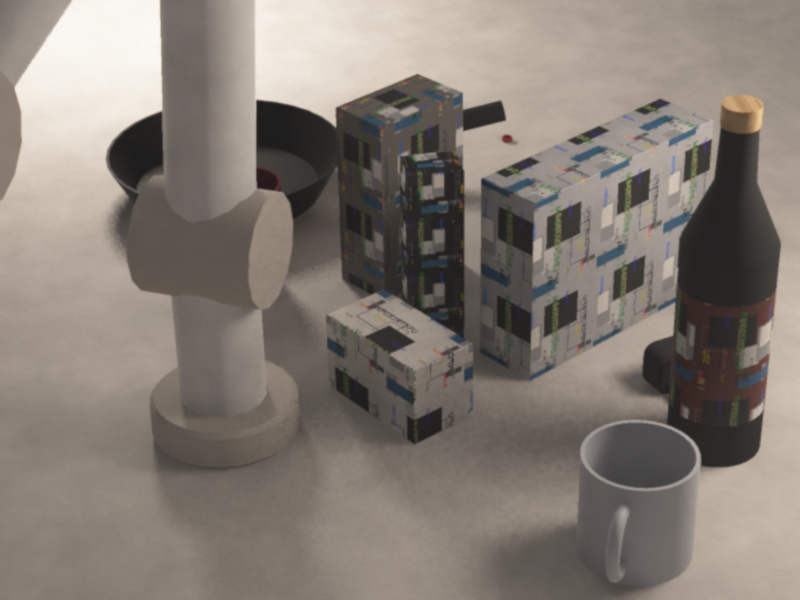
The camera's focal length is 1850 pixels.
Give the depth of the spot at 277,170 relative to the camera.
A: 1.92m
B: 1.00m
A
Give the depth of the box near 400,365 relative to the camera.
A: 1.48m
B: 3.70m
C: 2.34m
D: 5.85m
A
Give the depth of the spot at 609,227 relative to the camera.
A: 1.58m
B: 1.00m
A
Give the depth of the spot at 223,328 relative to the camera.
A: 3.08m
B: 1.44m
B
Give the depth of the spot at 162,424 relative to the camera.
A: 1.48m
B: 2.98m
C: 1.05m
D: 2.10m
A
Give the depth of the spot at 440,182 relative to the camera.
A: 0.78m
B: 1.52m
B
